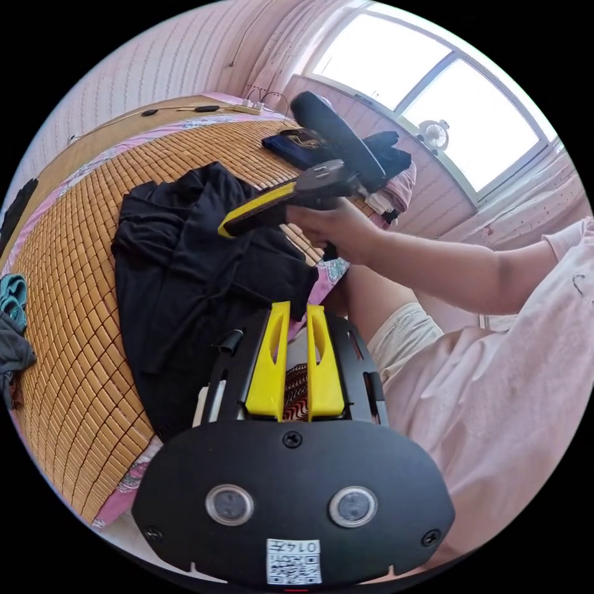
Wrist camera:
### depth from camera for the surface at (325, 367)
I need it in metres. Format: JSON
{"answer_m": 0.078}

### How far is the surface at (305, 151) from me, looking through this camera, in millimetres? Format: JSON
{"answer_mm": 632}

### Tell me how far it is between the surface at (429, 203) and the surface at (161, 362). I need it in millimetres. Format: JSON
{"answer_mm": 2258}

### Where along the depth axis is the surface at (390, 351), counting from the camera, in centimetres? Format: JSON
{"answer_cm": 33.4}

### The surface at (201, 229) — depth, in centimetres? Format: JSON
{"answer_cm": 36.5}

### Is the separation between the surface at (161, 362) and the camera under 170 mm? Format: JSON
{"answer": false}

